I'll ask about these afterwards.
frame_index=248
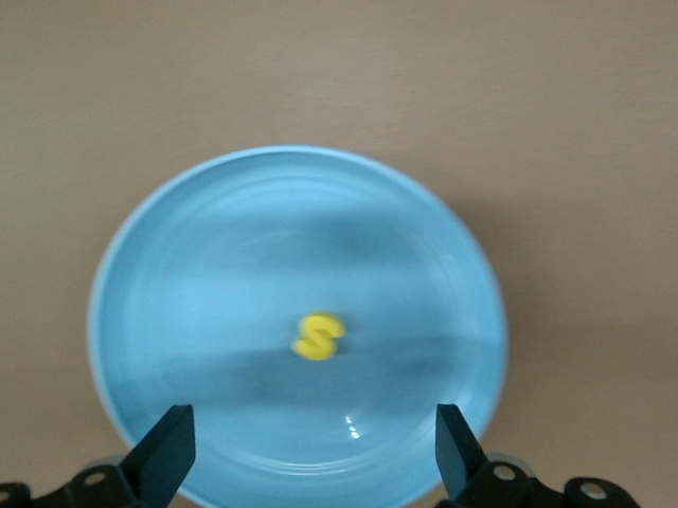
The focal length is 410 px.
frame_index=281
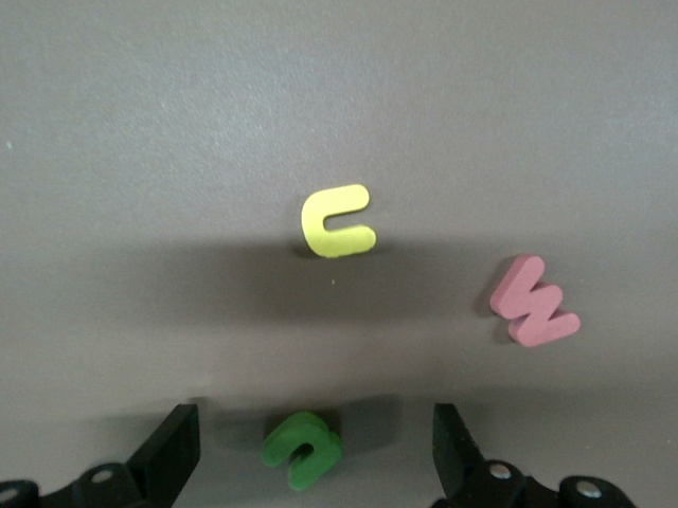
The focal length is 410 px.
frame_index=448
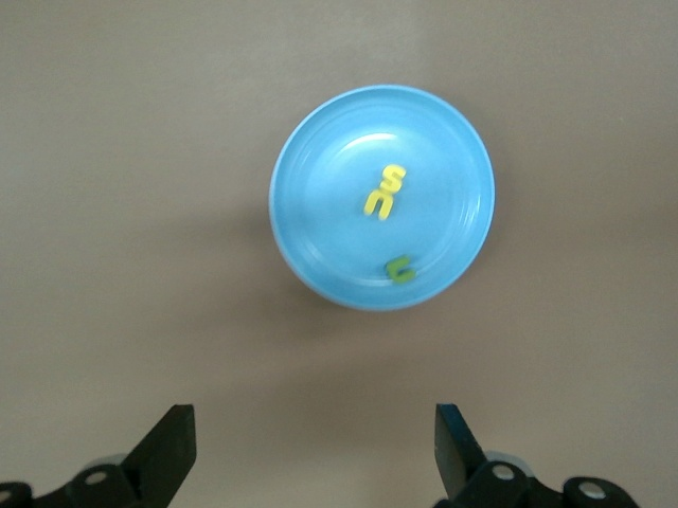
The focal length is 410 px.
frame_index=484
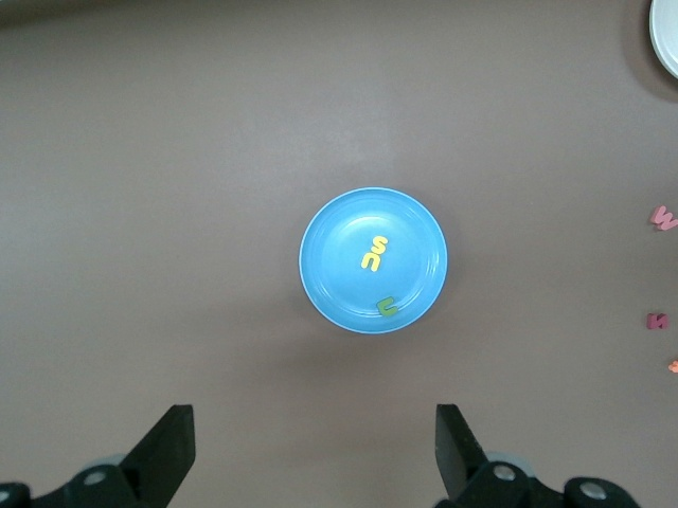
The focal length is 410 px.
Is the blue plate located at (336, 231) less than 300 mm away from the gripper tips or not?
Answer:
no
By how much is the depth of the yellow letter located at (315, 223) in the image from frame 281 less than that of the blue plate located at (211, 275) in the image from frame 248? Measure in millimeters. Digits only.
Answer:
66
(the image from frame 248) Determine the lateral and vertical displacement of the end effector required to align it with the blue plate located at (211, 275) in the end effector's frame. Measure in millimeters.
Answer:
left 55, up 50
